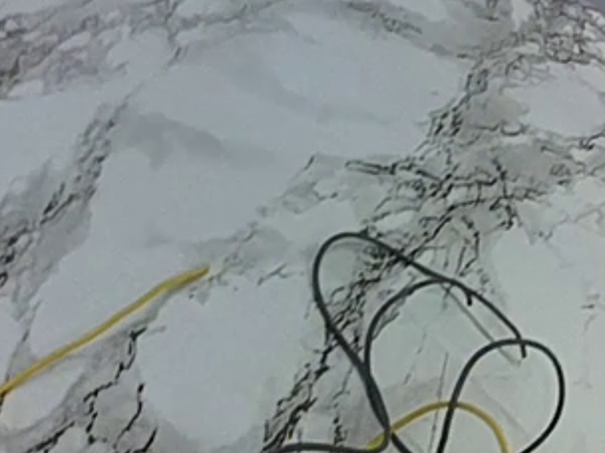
Estimate how far from the lens pixel 584,412 is.
=> ~0.226 meters
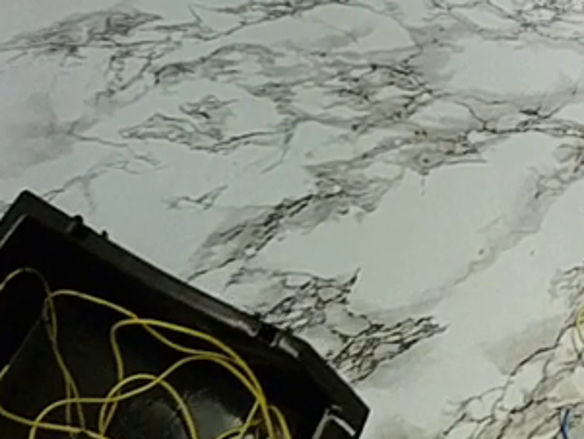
Estimate how far from the lens pixel 196,55 is.
=> ~0.423 meters
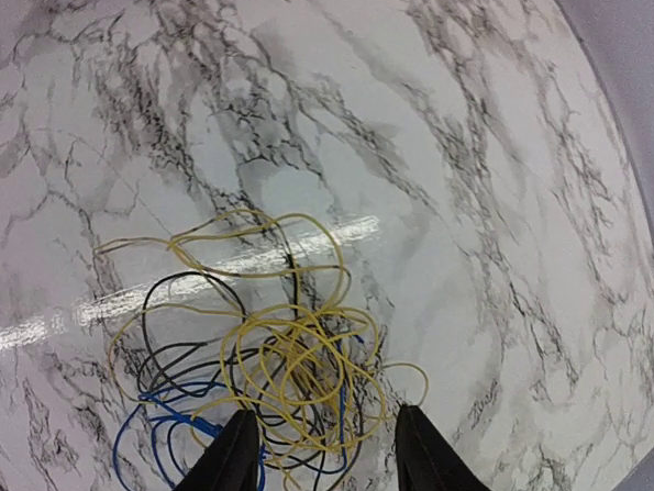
Estimate how far from the lens pixel 588,472 is.
=> ~0.270 meters
